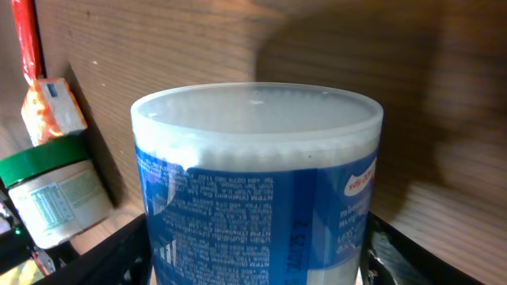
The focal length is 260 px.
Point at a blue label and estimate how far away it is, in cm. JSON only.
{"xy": [249, 228], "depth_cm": 6.3}
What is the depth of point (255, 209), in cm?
6.2
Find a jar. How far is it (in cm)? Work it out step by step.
Location: (48, 174)
Edge pixels: (35, 147), (76, 234)
Span in pixels = sqrt((76 - 35)^2 + (234 - 147)^2) = 96 px
Physical span ≈ 8.2 cm
Depth = focal length * physical span / span in pixels = 260 * 8.2 / 96 = 22.2 cm
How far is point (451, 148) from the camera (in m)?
0.09
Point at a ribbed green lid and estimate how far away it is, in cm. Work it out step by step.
Location: (62, 151)
Edge pixels: (37, 146), (45, 170)
Span in pixels = sqrt((45 - 37)^2 + (170 - 146)^2) = 25 px
Physical span ≈ 2.2 cm
Depth = focal length * physical span / span in pixels = 260 * 2.2 / 25 = 22.9 cm
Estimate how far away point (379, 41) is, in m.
0.09
